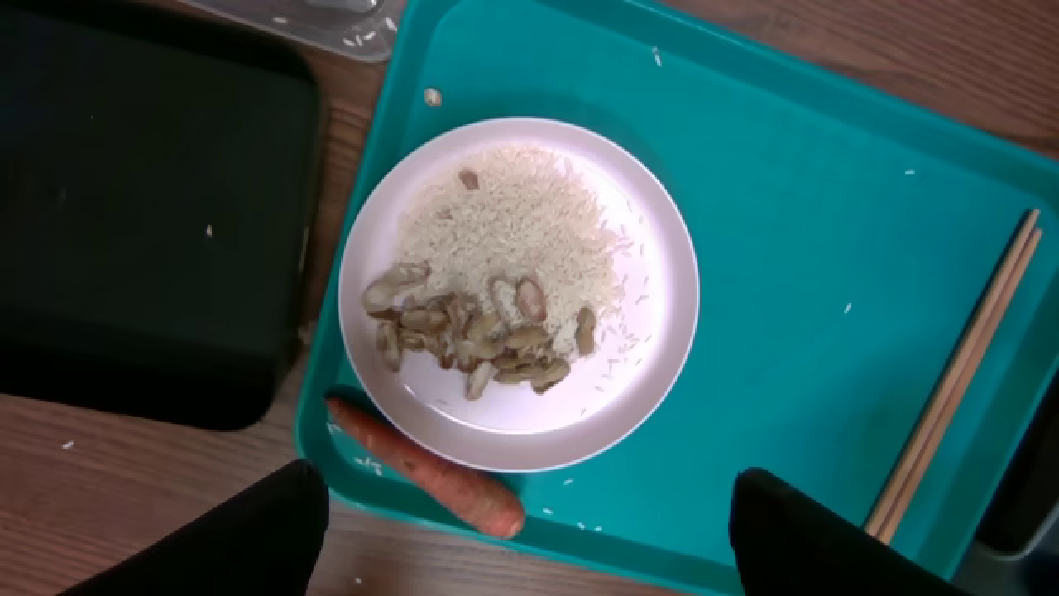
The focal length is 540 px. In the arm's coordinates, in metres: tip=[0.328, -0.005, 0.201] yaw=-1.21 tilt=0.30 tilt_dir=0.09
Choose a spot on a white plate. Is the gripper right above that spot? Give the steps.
White plate: pixel (520, 431)
Where the gripper would land: (498, 305)
Error right in the picture ≈ 0.012 m
Error up in the picture ≈ -0.077 m
Picture right, in the arm's axes = (cos(yaw), sin(yaw)) = (cos(-1.21), sin(-1.21)) = (0.353, -0.936)
Picture up, in the arm's axes = (-sin(yaw), cos(yaw)) = (0.936, 0.353)
Move = error right × picture right + error up × picture up = 0.012 × (0.353, -0.936) + (-0.077) × (0.936, 0.353) = (-0.068, -0.038) m
Target = tip + move = (0.328, -0.005) + (-0.068, -0.038) = (0.260, -0.043) m
Length of the move = √((-0.068)² + (-0.038)²) = 0.078 m
Lined up (within 0.02 m)? 0.078 ≥ 0.02, so no
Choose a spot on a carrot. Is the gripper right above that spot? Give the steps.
Carrot: pixel (465, 489)
Where the gripper would land: (498, 305)
Error right in the picture ≈ -0.019 m
Error up in the picture ≈ -0.102 m
Picture right, in the arm's axes = (cos(yaw), sin(yaw)) = (cos(-1.21), sin(-1.21)) = (0.353, -0.936)
Picture up, in the arm's axes = (-sin(yaw), cos(yaw)) = (0.936, 0.353)
Move = error right × picture right + error up × picture up = -0.019 × (0.353, -0.936) + (-0.102) × (0.936, 0.353) = (-0.102, -0.018) m
Target = tip + move = (0.328, -0.005) + (-0.102, -0.018) = (0.226, -0.023) m
Length of the move = √((-0.102)² + (-0.018)²) = 0.104 m
Lined up (within 0.02 m)? 0.104 ≥ 0.02, so no
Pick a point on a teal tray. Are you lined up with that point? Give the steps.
Teal tray: pixel (854, 201)
Where the gripper would land: (498, 305)
Error right in the picture ≈ 0.201 m
Error up in the picture ≈ 0.056 m
Picture right, in the arm's axes = (cos(yaw), sin(yaw)) = (cos(-1.21), sin(-1.21)) = (0.353, -0.936)
Picture up, in the arm's axes = (-sin(yaw), cos(yaw)) = (0.936, 0.353)
Move = error right × picture right + error up × picture up = 0.201 × (0.353, -0.936) + 0.056 × (0.936, 0.353) = (0.123, -0.168) m
Target = tip + move = (0.328, -0.005) + (0.123, -0.168) = (0.451, -0.173) m
Length of the move = √(0.123² + (-0.168)²) = 0.208 m
Lined up (within 0.02 m)? 0.208 ≥ 0.02, so no
